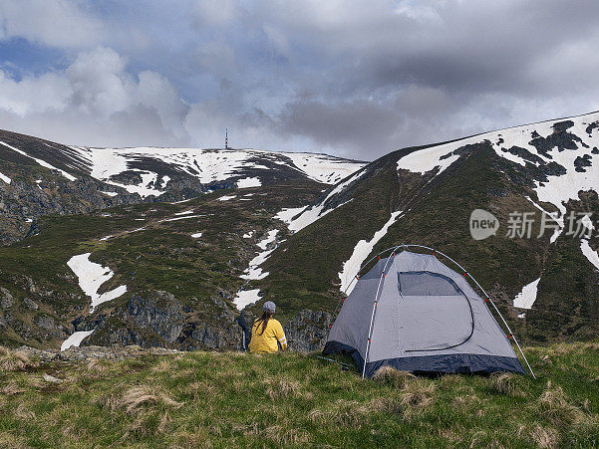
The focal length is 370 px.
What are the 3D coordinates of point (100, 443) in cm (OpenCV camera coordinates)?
(-361, 399, 667)

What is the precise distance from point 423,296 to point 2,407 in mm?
12240

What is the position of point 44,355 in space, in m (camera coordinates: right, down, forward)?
(-10.58, 5.50, 15.25)

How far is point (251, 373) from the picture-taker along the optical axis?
36.0ft

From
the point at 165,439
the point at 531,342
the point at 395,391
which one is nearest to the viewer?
the point at 165,439

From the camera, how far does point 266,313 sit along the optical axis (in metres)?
14.6

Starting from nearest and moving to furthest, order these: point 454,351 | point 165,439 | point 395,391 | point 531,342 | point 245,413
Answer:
point 165,439
point 245,413
point 395,391
point 454,351
point 531,342

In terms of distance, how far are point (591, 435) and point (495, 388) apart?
12.0 ft

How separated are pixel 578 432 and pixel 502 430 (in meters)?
1.06

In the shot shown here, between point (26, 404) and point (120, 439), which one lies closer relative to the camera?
point (120, 439)

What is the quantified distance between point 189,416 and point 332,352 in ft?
26.3

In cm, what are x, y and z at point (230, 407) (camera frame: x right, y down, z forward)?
(-153, 411, 828)

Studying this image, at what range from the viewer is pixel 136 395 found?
326 inches

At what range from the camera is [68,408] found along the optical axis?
8242mm

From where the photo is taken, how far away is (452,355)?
37.9ft

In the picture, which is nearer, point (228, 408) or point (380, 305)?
point (228, 408)

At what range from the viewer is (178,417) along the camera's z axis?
7.43m

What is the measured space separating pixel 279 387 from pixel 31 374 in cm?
819

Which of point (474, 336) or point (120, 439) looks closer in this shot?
point (120, 439)

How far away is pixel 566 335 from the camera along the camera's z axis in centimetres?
7388

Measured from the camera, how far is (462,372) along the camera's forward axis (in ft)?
37.2

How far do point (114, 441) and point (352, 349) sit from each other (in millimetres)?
8262

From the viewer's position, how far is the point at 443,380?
1029cm
